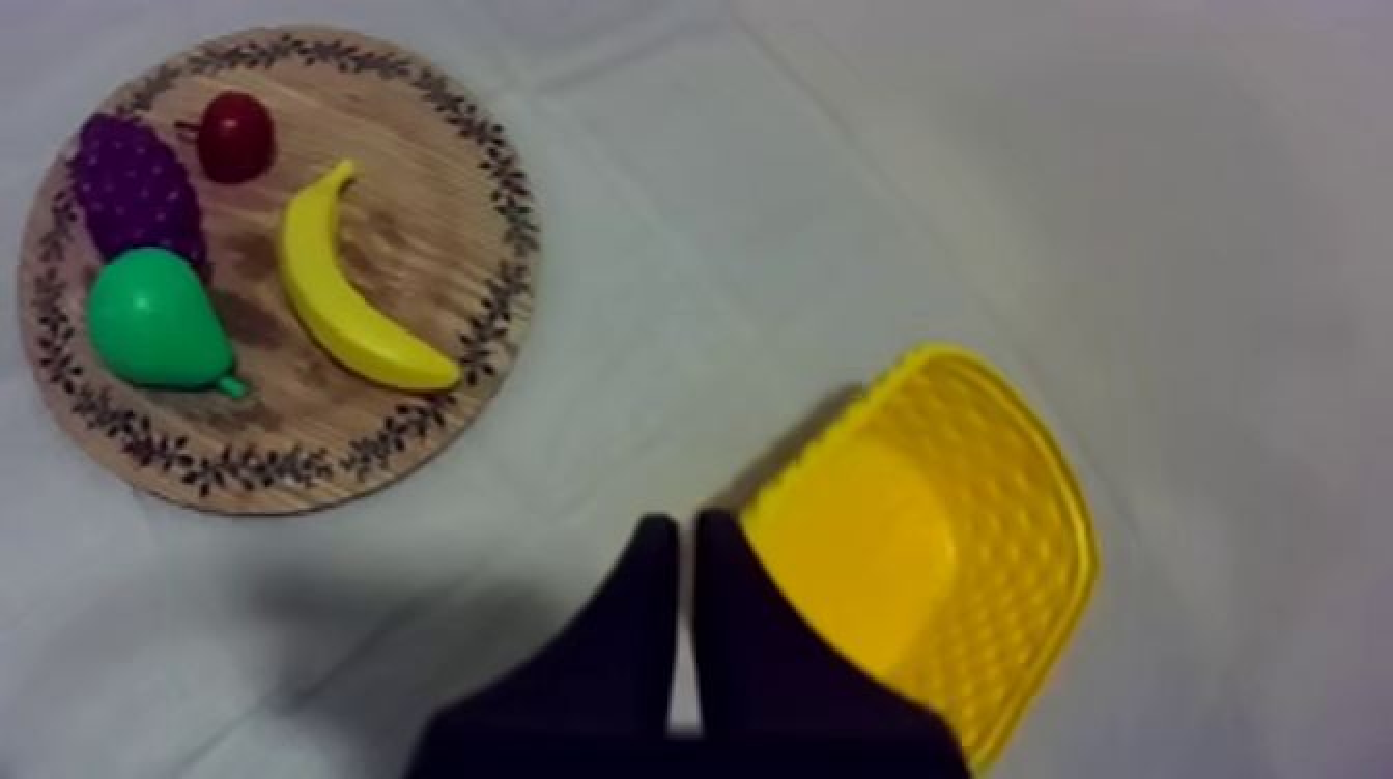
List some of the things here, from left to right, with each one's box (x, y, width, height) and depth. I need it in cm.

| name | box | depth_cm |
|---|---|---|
| round wooden plate | [19, 27, 520, 487] | 42.8 |
| purple toy grapes | [68, 114, 141, 166] | 31.4 |
| green toy pear | [87, 247, 160, 151] | 29.9 |
| red toy cherry | [197, 91, 79, 93] | 36.1 |
| yellow toy banana | [280, 160, 180, 232] | 35.7 |
| yellow plastic basket | [742, 346, 355, 423] | 50.0 |

